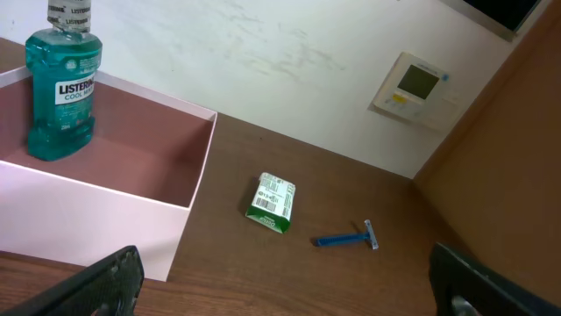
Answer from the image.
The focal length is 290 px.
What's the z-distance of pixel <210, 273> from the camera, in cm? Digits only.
28.1
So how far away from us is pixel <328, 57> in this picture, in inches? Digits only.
22.6
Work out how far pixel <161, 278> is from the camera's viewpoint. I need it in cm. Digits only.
25.6
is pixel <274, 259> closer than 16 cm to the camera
No
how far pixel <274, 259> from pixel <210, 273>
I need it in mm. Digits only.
80
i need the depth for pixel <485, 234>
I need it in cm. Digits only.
55.3
